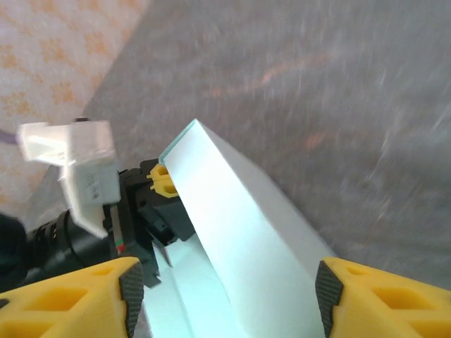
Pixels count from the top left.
The distance from the camera to the paper box at [239, 233] is 137 millimetres.
The off-center distance of the paper box at [239, 233] from the gripper centerline is 5 millimetres right.
